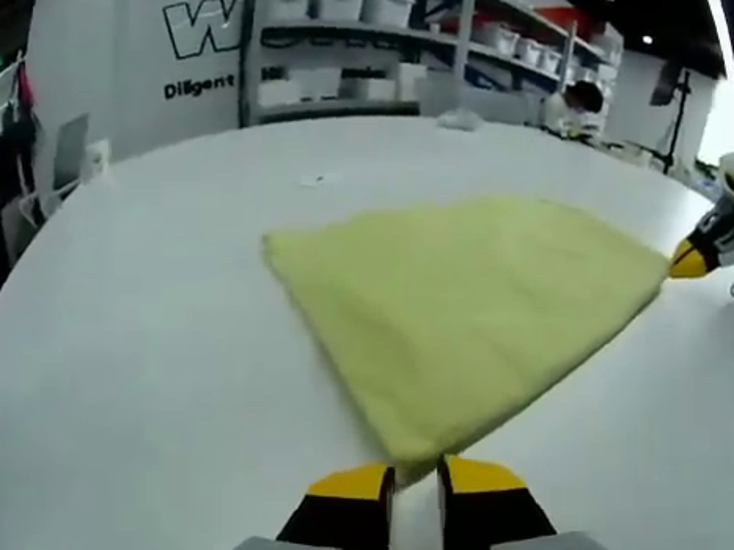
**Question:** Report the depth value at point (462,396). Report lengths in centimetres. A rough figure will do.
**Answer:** That's 15 centimetres.

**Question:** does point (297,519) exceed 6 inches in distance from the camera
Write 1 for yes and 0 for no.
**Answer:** 0

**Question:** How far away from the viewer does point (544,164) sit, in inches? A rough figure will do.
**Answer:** Somewhere near 25 inches.

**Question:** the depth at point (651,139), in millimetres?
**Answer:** 3290 millimetres from the camera.

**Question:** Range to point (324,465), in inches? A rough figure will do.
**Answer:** Close to 5 inches.

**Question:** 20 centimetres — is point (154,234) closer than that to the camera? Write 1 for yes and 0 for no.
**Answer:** 0

